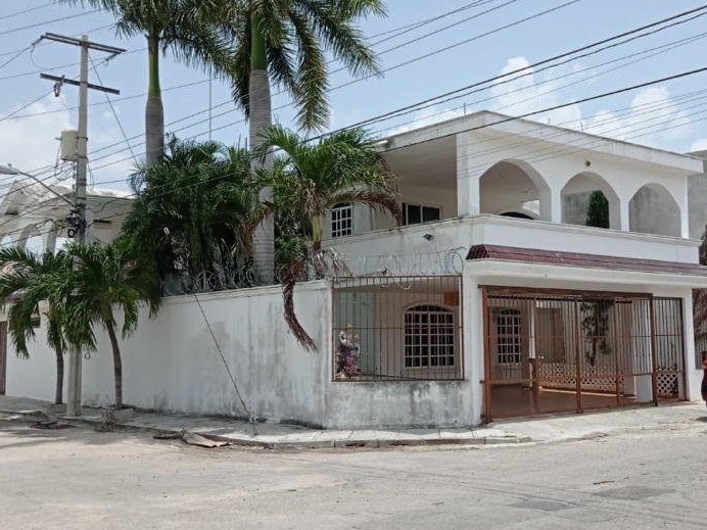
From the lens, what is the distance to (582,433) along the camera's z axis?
58.7 ft

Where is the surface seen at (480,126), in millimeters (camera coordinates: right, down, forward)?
(2706, -2954, 19357)

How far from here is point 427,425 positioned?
18288mm

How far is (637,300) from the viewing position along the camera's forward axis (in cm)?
2255

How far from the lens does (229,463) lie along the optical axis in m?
15.0

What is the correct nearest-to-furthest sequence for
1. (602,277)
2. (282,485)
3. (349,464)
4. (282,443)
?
(282,485) → (349,464) → (282,443) → (602,277)

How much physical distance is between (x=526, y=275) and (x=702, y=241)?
925 centimetres

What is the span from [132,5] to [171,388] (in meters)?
9.77

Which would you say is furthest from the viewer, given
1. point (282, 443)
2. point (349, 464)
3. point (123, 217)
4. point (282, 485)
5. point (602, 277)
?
point (123, 217)

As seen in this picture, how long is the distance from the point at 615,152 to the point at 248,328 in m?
9.77

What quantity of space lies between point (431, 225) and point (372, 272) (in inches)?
96.8

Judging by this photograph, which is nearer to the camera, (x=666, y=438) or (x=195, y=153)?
(x=666, y=438)

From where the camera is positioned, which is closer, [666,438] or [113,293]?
[666,438]

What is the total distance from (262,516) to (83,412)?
55.1 feet

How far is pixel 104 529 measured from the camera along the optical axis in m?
9.29

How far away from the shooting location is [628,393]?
23.1 m

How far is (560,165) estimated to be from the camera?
69.6ft

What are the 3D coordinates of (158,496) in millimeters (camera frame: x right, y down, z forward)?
(-2347, 2807, 11347)

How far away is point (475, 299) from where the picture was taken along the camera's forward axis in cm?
1898

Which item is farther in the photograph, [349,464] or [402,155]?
[402,155]

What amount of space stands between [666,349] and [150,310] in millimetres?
13356

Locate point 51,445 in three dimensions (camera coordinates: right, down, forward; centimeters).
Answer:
(-572, 343, 1792)

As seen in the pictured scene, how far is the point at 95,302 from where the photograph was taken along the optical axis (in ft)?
73.7
